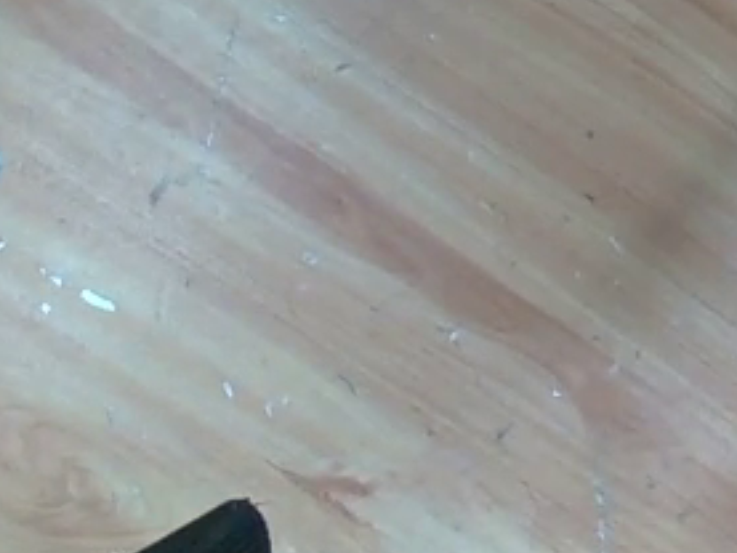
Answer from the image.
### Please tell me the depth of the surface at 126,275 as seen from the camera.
About 298 mm from the camera.

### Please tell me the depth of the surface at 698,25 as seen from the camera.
About 263 mm from the camera.

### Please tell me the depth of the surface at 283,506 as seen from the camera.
About 304 mm from the camera.

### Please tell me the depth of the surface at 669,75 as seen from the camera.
About 266 mm from the camera.

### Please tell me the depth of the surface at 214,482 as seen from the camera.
About 305 mm from the camera.

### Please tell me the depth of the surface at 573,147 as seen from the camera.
About 273 mm from the camera.

